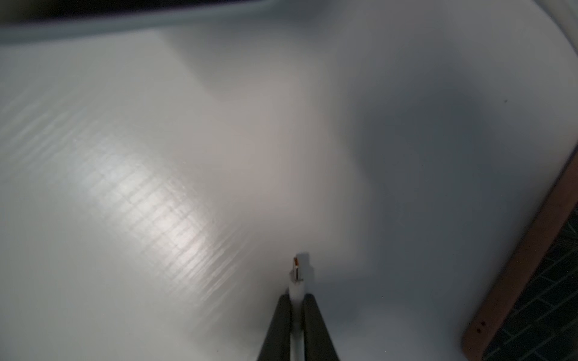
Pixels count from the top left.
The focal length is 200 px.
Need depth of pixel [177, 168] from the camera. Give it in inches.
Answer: 3.1 inches.
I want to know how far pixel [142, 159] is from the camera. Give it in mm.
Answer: 77 millimetres.
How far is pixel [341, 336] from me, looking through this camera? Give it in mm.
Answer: 104 millimetres.
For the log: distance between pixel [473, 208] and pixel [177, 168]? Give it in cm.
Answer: 14.5 centimetres.
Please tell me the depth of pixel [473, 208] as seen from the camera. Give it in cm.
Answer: 10.7 centimetres.
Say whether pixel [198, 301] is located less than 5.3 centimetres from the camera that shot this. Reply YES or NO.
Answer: NO.
